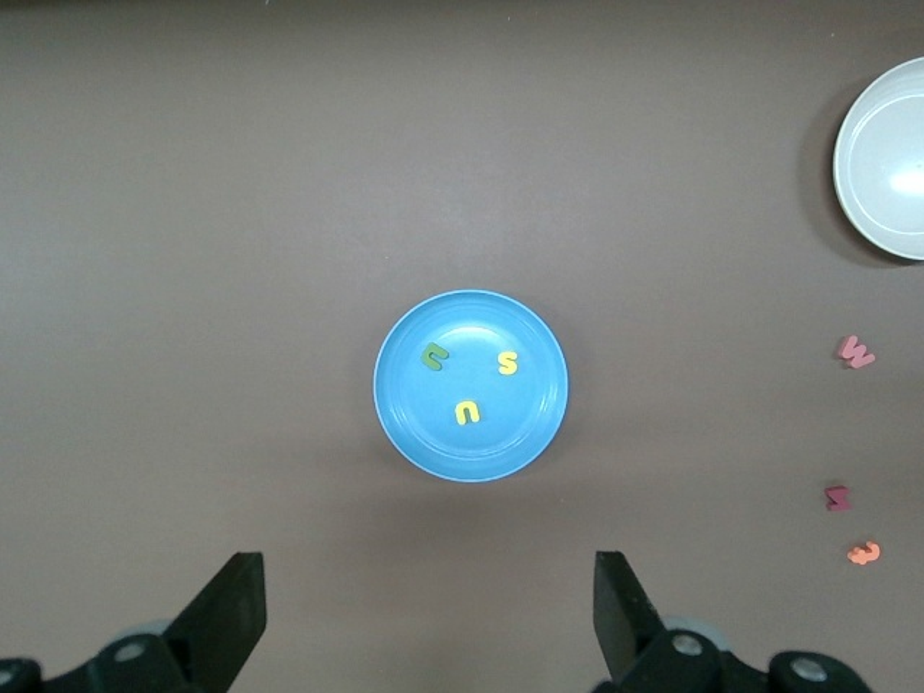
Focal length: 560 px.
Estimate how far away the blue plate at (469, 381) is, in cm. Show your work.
Real span ≈ 19.5 cm
Edge pixels: (374, 386), (566, 386)
Span in pixels = 566 − 374 = 192 px
Depth = focal length × real span ÷ span in pixels = 560 × 19.5 ÷ 192 = 56.9 cm
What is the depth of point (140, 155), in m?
0.578
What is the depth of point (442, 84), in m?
0.569
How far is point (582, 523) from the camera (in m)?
0.603
